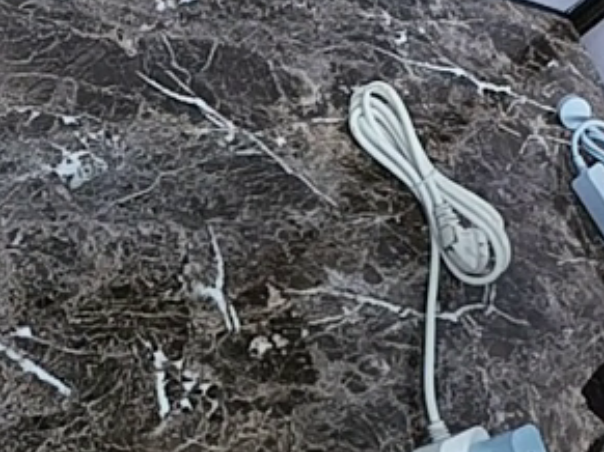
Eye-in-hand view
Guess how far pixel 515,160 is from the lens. 0.668 m.
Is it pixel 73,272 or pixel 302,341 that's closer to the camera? Pixel 73,272.
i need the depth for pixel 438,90 0.652 m.
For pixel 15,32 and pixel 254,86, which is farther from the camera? Pixel 254,86.
